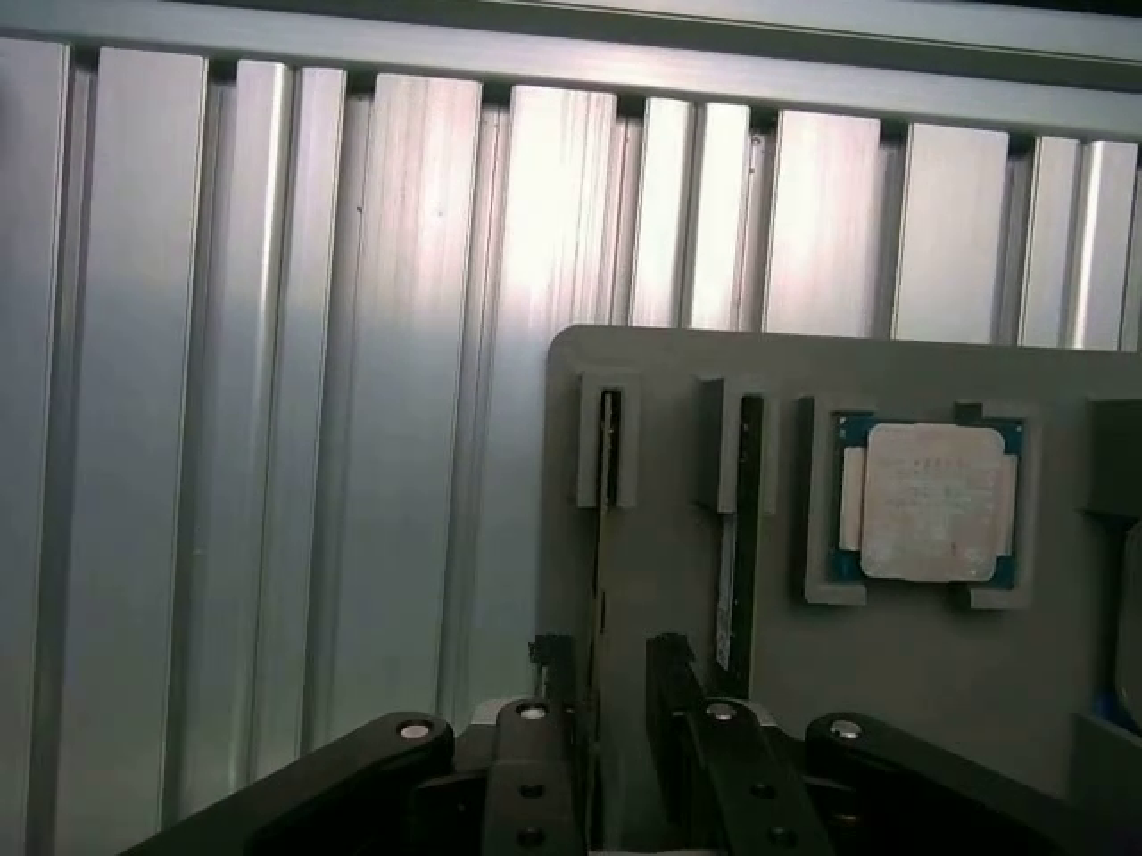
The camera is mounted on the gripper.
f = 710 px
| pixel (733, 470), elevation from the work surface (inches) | 1.1 |
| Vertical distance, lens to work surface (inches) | 8.1 |
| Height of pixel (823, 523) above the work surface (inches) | 0.6 |
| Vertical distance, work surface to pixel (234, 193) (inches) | 0.0 |
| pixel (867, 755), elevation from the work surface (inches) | 4.4 |
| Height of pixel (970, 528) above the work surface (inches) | 0.8 |
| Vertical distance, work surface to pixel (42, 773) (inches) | 0.0 |
